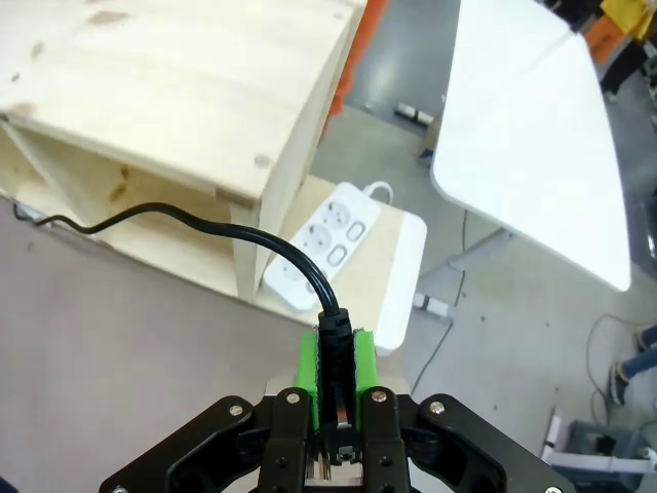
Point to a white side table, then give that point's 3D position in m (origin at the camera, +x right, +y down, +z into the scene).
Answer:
[525,135], at (0.450, -0.280, 0.765)

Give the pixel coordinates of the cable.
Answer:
(195, 220)

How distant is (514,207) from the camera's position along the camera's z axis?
2.236ft

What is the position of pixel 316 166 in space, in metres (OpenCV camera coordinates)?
(-0.075, -0.392, 1.637)

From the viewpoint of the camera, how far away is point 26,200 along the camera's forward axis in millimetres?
389

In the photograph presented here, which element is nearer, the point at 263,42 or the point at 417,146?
the point at 263,42

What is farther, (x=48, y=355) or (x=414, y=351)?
(x=414, y=351)

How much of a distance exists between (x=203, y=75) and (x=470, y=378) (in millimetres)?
1580

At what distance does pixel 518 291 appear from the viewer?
166.8 cm

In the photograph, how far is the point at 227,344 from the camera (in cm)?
46.5

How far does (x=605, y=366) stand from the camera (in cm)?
166.8

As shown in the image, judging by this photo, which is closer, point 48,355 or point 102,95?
point 102,95

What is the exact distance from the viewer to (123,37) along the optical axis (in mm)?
192

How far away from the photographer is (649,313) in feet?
6.21

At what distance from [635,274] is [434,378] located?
1.78m

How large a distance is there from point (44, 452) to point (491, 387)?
1.61 metres

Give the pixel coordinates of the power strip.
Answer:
[322, 248]

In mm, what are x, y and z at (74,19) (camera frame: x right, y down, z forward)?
(-195, -177, 189)

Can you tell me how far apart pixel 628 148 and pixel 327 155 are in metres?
2.76

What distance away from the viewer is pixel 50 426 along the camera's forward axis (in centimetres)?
36.5
